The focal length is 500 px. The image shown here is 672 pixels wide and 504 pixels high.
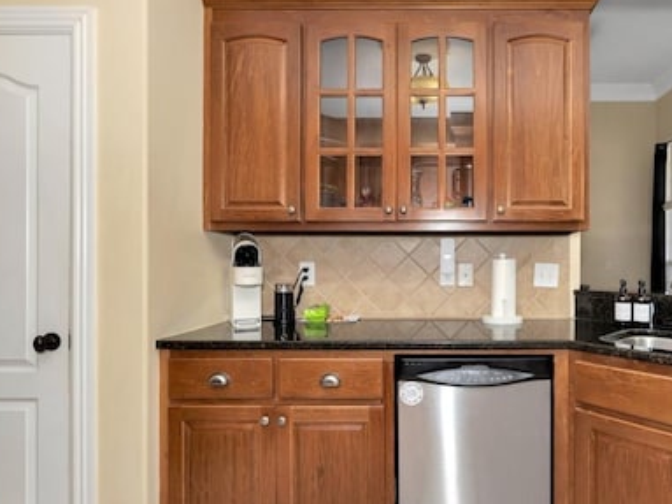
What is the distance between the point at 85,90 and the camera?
6.51ft

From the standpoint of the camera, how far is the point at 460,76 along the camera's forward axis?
2.25 metres

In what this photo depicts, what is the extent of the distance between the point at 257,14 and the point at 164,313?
55.2 inches

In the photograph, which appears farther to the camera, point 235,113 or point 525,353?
point 235,113

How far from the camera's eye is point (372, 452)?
1.92 m

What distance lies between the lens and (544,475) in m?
1.80

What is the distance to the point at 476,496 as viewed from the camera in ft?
6.05

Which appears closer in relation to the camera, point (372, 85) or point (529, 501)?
point (529, 501)

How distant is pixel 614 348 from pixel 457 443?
69cm

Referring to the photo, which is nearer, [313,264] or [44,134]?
[44,134]

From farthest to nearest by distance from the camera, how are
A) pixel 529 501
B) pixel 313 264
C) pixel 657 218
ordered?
pixel 657 218 → pixel 313 264 → pixel 529 501

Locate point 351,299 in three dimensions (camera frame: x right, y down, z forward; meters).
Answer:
(0.10, 0.25, 2.64)

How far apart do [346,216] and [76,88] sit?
1.12 meters

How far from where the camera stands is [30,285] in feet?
6.64

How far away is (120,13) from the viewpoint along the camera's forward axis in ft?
6.50

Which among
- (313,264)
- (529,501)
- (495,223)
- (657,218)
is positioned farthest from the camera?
(657,218)

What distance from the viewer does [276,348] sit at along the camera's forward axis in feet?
6.57

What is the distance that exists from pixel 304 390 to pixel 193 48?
1563mm

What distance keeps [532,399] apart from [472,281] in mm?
832

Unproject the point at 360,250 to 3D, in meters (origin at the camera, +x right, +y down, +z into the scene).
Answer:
(0.15, -0.01, 2.65)

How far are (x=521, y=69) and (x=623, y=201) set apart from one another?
10.2ft

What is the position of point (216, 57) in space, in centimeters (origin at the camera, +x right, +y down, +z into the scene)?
(-53, -90, 242)

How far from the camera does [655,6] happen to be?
9.49 ft
